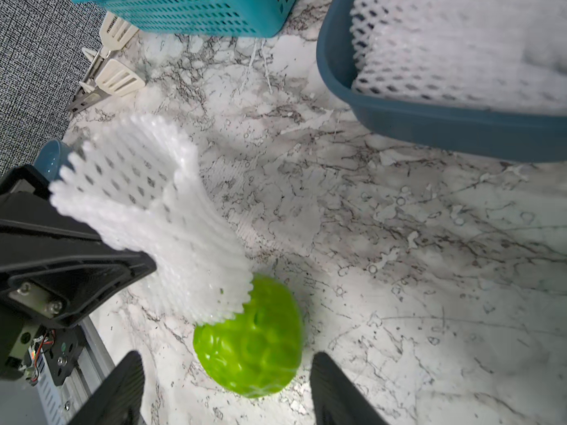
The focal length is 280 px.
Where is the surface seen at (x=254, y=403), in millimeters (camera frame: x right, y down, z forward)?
(-24, 142, 217)

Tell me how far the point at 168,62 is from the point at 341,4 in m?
0.297

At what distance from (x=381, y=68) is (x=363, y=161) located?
6.7 centimetres

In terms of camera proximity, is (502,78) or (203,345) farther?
(203,345)

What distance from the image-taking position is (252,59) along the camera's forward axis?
0.312 m

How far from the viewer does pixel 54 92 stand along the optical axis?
0.516m

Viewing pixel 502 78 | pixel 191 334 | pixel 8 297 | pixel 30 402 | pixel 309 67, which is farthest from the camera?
pixel 30 402

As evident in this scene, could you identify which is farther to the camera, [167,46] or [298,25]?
[167,46]

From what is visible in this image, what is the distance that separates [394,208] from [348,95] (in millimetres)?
84

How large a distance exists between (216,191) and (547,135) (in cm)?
23.4

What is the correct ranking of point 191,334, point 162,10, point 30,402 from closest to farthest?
point 191,334 < point 162,10 < point 30,402

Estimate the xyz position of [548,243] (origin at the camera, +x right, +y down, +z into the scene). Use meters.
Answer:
(0.139, 0.016, 0.180)

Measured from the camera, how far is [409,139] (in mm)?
205

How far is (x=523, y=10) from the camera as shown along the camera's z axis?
0.462 feet

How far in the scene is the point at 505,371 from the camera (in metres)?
0.172

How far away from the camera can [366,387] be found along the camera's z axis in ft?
0.631

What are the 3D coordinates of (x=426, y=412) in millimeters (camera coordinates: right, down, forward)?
(80, 109, 179)

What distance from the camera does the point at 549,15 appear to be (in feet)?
0.446

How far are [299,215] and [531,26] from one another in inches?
6.16

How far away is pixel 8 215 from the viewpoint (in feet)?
0.377

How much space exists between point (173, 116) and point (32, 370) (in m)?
0.403

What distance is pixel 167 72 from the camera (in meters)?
0.382

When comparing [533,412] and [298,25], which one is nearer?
[533,412]
